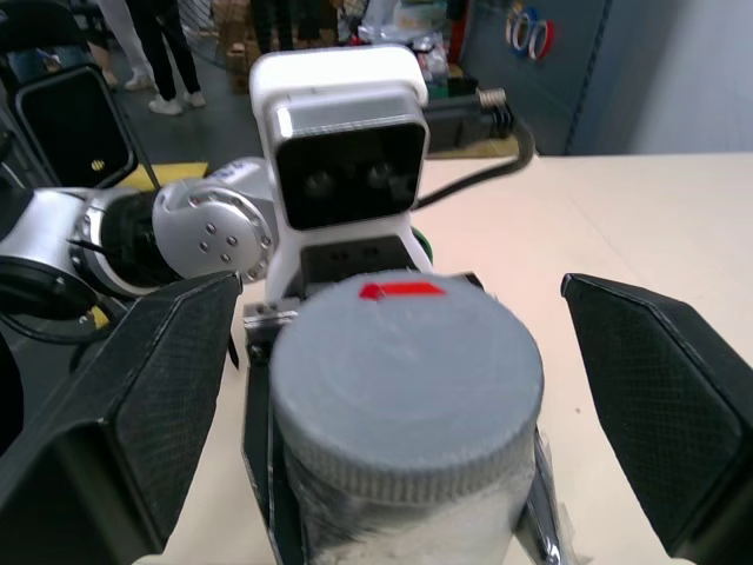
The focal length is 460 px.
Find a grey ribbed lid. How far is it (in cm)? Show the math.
Position in the image: (406, 397)
Edges: (271, 382), (542, 392)
Apparent span = √((542 - 271)² + (392 - 382)²) = 271 px
Actual span ≈ 4.2 cm
Distance = focal length × actual span / apparent span = 460 × 4.2 / 271 = 7.1 cm
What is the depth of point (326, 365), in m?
0.072
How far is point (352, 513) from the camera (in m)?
0.069
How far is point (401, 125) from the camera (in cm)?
11.6
